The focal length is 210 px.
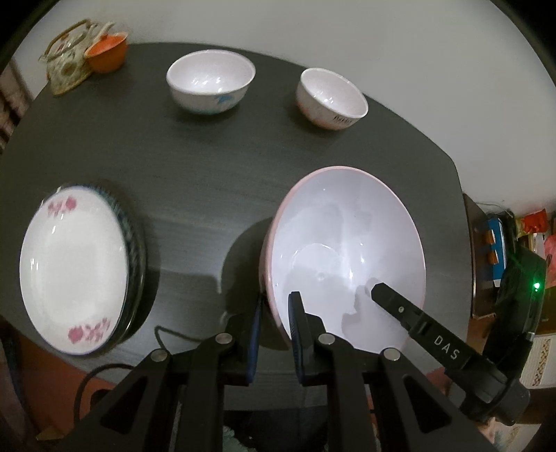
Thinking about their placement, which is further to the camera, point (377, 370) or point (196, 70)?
point (196, 70)

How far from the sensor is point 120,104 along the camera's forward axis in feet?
0.69

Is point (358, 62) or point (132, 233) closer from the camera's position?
point (132, 233)

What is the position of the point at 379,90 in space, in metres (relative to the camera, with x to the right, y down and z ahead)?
(0.237, -0.330, 0.351)

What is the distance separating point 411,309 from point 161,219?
25.4 cm

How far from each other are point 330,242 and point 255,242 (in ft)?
0.28

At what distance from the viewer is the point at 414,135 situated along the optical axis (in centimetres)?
40.9

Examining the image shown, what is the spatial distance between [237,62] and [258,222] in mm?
229

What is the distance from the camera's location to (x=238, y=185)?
0.795 ft

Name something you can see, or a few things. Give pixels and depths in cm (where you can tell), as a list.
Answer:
- plain pale wall (347, 31)
- large pink-rimmed bowl (347, 249): 18.7 cm
- orange cup (105, 56)
- glass teapot (67, 58)

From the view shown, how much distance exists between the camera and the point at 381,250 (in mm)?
179

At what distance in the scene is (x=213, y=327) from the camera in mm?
203

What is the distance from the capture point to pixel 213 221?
225 millimetres

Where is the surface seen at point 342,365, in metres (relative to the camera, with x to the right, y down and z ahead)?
(0.023, 0.043, 0.060)

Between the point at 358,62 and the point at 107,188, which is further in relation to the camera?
the point at 358,62

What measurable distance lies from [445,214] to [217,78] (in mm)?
537

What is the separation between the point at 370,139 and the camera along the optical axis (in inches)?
13.33

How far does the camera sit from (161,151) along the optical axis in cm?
22.1
